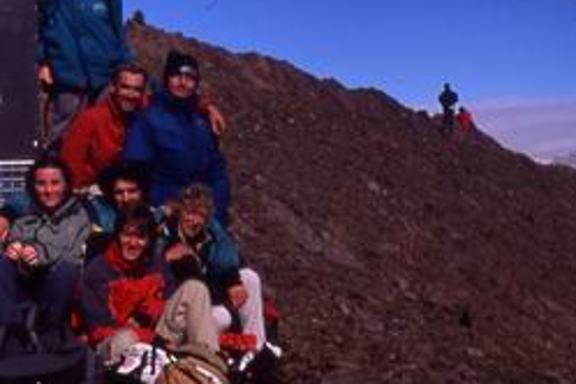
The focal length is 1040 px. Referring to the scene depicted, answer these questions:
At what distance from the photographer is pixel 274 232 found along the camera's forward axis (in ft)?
38.8

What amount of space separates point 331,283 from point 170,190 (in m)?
3.30

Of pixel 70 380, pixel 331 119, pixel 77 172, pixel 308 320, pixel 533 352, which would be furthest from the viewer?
pixel 331 119

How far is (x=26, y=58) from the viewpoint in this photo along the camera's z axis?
830 centimetres

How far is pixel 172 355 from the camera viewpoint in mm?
6117

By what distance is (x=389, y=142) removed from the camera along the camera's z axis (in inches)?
817

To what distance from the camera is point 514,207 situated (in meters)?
20.3

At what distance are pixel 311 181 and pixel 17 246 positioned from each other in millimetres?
9202

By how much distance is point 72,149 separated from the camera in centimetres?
745

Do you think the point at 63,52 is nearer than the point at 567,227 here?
Yes

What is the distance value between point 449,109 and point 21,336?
19.2 m

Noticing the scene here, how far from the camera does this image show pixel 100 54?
332 inches

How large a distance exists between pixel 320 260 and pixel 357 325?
2.37 m

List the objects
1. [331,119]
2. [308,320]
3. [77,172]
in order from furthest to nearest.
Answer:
[331,119], [308,320], [77,172]

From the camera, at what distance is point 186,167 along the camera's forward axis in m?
7.22

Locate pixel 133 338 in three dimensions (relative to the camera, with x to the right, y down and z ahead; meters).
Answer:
(-0.88, 0.85, 6.20)

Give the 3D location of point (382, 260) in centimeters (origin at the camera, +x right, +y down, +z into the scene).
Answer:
(120, 87, 1318)

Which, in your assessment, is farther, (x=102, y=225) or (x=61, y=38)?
(x=61, y=38)

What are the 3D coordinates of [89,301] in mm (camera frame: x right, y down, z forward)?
(-1160, 652, 6385)

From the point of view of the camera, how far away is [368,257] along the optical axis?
12998 mm

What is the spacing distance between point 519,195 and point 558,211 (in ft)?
2.94

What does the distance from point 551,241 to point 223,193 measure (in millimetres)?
12844

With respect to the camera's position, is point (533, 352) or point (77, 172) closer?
point (77, 172)
